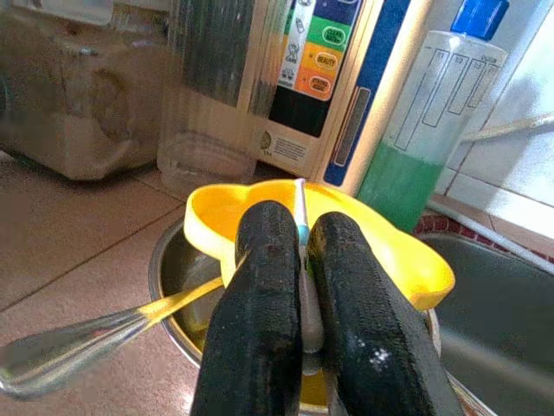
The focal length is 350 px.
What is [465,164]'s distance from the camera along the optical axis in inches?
17.63

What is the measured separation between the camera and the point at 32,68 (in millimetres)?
223

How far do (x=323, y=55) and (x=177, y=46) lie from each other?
11.6cm

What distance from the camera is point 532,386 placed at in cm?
41.1

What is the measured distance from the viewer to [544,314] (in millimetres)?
388

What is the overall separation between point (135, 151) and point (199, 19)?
0.368 ft

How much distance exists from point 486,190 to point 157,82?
0.412m

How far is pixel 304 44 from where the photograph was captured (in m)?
0.288

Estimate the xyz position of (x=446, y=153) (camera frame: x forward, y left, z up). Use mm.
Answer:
(282, -136, 45)

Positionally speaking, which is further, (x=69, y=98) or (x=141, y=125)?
(x=141, y=125)

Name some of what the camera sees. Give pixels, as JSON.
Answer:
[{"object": "yellow plastic bowl", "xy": [367, 233]}]

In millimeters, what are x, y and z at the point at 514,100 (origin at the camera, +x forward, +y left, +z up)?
(403, -276, 126)

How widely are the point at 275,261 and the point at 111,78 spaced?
0.221m

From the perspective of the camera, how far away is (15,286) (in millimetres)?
183

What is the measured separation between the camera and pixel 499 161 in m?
0.431

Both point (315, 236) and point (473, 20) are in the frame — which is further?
point (473, 20)

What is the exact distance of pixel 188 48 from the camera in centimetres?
26.8

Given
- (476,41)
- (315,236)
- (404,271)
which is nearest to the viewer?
(315,236)
